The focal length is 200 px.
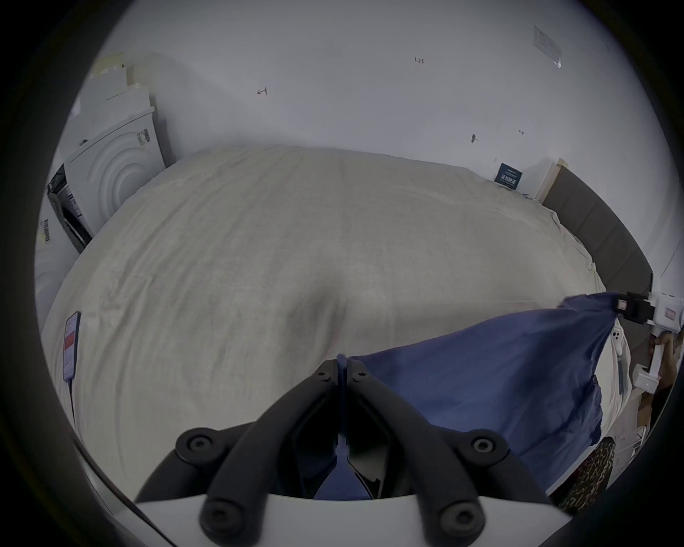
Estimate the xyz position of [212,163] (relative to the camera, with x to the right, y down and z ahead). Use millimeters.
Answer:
(-487, -413, 581)

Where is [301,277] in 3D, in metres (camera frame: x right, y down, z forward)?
(-0.060, 0.005, 0.295)

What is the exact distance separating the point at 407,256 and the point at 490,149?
36.51 inches

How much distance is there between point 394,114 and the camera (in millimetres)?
668

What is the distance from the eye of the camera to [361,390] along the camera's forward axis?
77 millimetres

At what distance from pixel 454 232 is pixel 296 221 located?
0.348 metres

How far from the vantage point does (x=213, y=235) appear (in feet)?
1.103

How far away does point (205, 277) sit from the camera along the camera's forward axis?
0.907 feet

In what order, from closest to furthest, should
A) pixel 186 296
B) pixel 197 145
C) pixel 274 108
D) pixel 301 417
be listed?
pixel 301 417 → pixel 186 296 → pixel 274 108 → pixel 197 145

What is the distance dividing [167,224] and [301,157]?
483 mm

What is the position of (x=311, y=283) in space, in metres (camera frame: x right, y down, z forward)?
(-0.045, 0.014, 0.289)

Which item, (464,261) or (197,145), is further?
(197,145)

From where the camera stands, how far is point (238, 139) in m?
0.758

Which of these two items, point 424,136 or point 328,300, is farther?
point 424,136

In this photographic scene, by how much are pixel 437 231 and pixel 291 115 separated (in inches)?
31.31

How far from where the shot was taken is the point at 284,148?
711 mm

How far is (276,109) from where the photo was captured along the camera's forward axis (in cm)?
66.5

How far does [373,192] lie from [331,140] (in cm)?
51.4

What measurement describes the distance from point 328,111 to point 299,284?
80.9 centimetres

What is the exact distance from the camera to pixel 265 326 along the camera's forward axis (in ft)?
0.798

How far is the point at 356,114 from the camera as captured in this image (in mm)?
683

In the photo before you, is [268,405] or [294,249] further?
[294,249]

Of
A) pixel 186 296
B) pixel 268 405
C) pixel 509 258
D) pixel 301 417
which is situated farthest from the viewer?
pixel 509 258
